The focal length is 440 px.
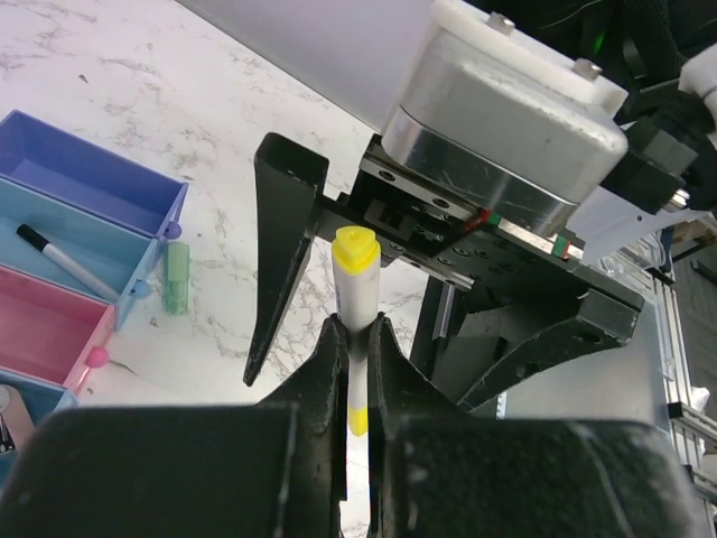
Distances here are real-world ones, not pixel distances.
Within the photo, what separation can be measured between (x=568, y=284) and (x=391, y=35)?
66.4 cm

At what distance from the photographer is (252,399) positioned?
472 mm

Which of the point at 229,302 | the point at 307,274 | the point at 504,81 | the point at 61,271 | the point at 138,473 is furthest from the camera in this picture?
the point at 307,274

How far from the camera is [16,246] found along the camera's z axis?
42.3 centimetres

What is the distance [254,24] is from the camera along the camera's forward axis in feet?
2.426

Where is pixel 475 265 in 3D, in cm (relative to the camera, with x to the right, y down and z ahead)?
(4.2, -0.2, 16.7)

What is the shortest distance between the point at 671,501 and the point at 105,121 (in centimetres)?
63.0

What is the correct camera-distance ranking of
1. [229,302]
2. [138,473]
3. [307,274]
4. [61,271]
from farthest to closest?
[307,274] → [229,302] → [61,271] → [138,473]

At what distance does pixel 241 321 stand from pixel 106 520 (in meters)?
0.491

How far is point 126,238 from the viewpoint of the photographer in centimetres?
42.1

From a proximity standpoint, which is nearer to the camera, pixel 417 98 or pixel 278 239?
pixel 417 98

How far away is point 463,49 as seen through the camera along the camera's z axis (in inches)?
3.28

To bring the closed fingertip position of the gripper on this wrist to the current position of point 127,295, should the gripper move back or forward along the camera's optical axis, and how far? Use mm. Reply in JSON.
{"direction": "forward", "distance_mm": 237}

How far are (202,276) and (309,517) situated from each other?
48.7 cm

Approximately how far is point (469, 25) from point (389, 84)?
28.85 inches

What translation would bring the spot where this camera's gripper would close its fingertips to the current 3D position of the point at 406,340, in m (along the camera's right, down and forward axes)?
(0.058, 0.076, 0.451)

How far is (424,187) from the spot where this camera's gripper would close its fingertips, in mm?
51

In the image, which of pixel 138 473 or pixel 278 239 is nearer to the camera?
pixel 138 473

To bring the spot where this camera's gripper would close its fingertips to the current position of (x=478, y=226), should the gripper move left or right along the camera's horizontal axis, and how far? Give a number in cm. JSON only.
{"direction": "right", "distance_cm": 3.9}

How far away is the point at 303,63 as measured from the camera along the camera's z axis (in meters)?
0.773

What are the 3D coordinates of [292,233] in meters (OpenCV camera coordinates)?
(-0.026, -0.013, 0.157)

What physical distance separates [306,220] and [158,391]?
1.198 ft

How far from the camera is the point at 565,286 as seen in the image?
0.151m

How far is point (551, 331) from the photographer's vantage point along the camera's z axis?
0.502 feet

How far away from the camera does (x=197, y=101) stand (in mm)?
603

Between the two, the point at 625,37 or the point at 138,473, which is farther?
the point at 625,37

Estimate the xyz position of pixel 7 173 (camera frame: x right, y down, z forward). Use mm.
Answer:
(-364, -99, 442)
